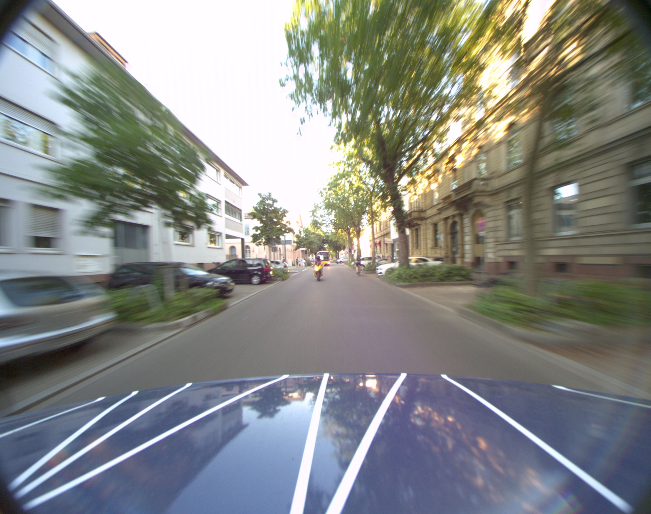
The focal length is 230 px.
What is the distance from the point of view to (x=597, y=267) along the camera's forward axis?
26.9ft

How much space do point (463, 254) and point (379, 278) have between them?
632cm

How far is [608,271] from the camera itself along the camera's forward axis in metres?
7.86

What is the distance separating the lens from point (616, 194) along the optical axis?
7614 mm

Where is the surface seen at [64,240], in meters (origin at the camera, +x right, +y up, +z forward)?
(-10.12, 0.73, 8.84)

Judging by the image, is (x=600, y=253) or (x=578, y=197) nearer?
(x=600, y=253)

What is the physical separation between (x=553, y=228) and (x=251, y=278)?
15.3 m

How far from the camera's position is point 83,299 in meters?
3.86

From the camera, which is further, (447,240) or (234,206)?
(234,206)

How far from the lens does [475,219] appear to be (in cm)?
1514

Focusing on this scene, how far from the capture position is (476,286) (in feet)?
32.2

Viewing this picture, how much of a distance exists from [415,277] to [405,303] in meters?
4.02

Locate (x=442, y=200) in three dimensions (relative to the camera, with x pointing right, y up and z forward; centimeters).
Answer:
(927, 476, 1838)

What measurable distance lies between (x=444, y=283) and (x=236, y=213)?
74.0 feet

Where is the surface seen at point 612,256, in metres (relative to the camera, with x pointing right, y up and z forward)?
(9.68, 0.10, 7.75)

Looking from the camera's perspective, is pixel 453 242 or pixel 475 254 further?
pixel 453 242

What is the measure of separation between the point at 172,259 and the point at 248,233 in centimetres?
2472

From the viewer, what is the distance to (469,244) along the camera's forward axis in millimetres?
15328

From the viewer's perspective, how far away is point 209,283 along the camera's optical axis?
27.7 feet

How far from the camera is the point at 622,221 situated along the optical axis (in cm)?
751

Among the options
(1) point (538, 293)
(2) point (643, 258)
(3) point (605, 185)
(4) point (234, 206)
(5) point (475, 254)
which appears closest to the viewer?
(1) point (538, 293)

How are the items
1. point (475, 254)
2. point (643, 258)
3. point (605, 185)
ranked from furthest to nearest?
1. point (475, 254)
2. point (605, 185)
3. point (643, 258)

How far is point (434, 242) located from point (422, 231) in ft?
7.47
